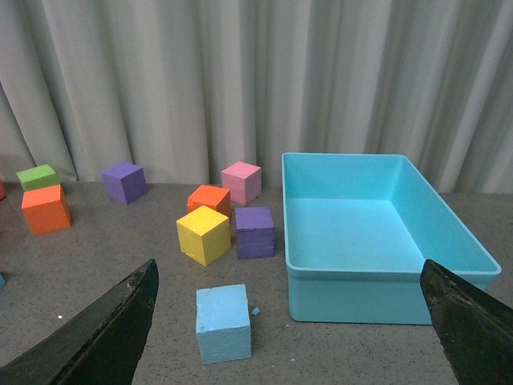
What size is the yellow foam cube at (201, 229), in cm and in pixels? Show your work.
Actual size: about 8.3 cm
Edge pixels: (191, 212), (218, 257)
Size in the image = sqrt((218 - 191)^2 + (257 - 212)^2) = 52 px
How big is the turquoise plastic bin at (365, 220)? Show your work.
Actual size: about 28.0 cm
Edge pixels: (285, 237), (478, 241)
Size in the image = sqrt((478 - 285)^2 + (241 - 237)^2) = 193 px
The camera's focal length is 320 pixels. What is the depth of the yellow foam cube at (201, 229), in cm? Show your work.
Depth = focal length * actual size / size in the image = 320 * 8.3 / 52 = 51.1 cm
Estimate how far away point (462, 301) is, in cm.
8.1
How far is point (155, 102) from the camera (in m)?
0.65
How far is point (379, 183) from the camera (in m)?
0.65
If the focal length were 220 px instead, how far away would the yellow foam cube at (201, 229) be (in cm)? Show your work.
Depth = focal length * actual size / size in the image = 220 * 8.3 / 52 = 35.1 cm
